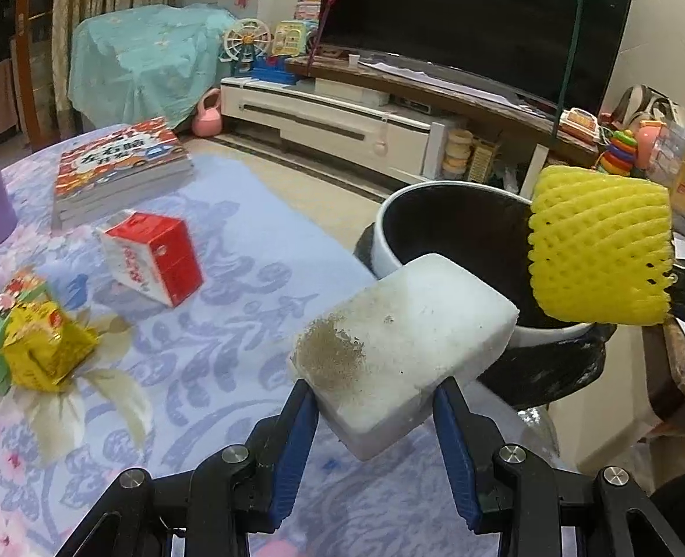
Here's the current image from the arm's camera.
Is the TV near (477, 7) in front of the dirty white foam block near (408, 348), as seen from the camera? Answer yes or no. No.
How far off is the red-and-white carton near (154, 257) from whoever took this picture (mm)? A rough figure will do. 193 mm.
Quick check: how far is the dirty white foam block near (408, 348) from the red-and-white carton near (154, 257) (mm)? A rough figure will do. Just about 158 mm.
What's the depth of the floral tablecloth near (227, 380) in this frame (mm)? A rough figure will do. Approximately 190 mm.
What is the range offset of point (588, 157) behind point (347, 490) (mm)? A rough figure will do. Around 751 mm deeper.
